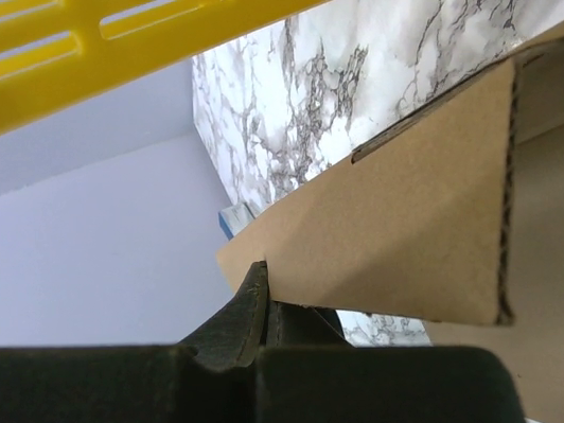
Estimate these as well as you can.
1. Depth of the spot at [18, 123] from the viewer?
About 5.0 inches.
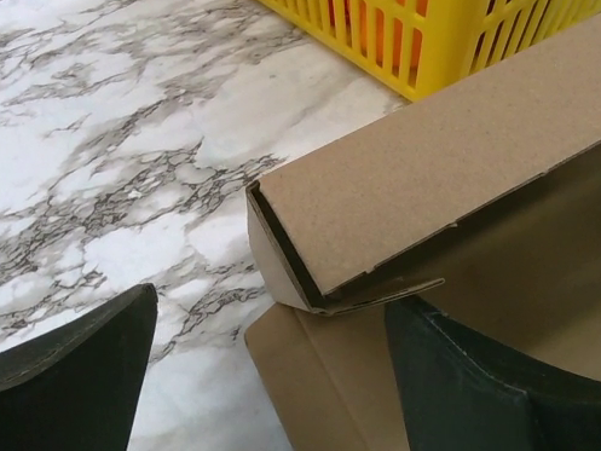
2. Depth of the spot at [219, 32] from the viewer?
About 14.8 inches.
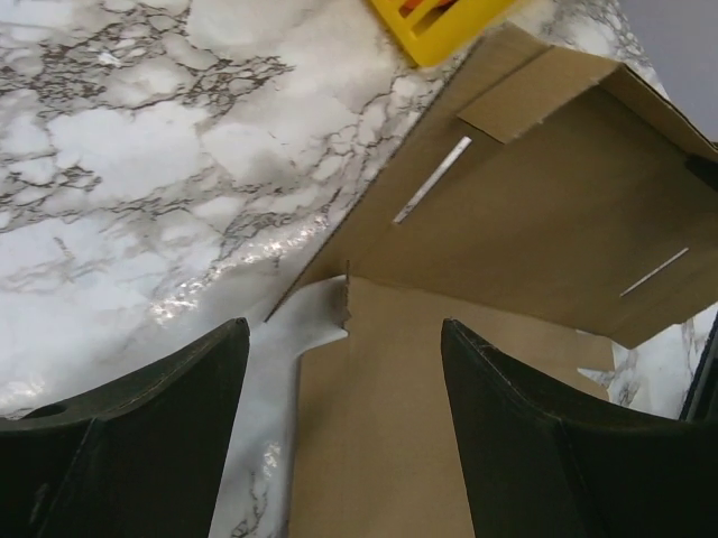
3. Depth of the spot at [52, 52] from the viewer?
About 7.0 inches.
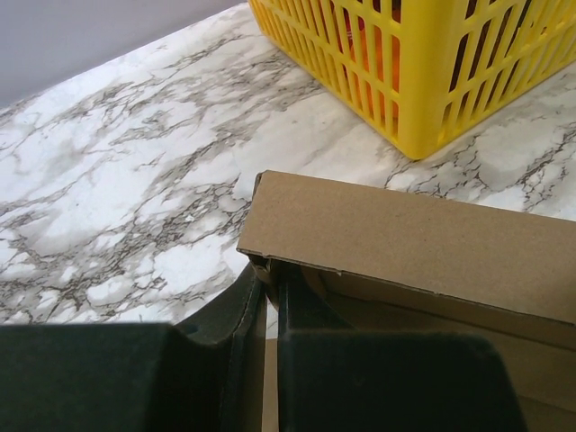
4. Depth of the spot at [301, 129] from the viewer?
About 12.6 inches.
